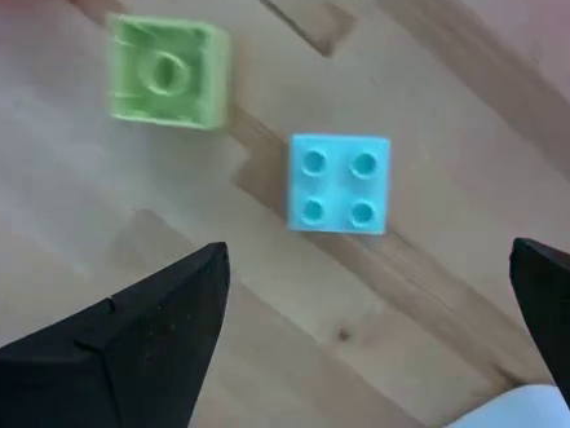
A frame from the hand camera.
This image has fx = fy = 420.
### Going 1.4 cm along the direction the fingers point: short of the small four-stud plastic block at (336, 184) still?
yes

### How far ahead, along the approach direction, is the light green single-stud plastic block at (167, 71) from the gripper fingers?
Ignoring sideways offset, the light green single-stud plastic block at (167, 71) is ahead of the fingertips along the tool axis by 1.7 in.

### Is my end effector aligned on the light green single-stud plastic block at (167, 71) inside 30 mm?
no

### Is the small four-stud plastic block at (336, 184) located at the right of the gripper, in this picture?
no

